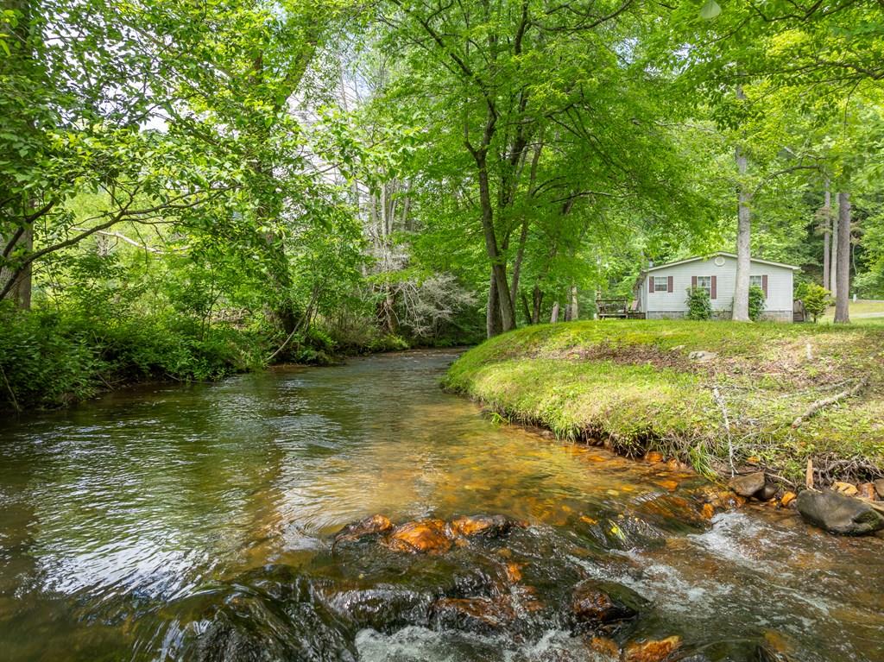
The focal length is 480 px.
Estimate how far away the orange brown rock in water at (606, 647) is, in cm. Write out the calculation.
Opposite edges: (589, 641), (620, 651)
Actual size ~ 16.5 cm
Apparent size = sqrt((620 - 589)**2 + (651 - 641)**2) = 33 px
Depth = focal length * actual size / apparent size = 480 * 16.5 / 33 = 240.0 cm
